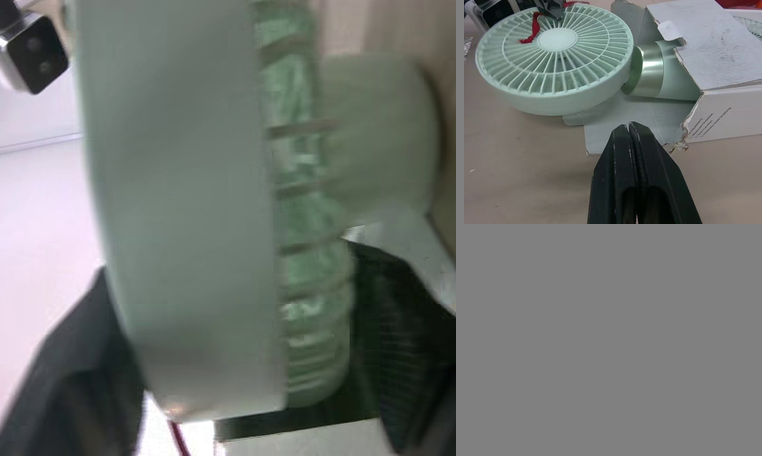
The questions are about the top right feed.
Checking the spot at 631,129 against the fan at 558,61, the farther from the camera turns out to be the fan at 558,61.
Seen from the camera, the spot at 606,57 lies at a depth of 0.155m.
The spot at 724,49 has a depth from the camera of 0.163m.
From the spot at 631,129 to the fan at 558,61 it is 0.101m.
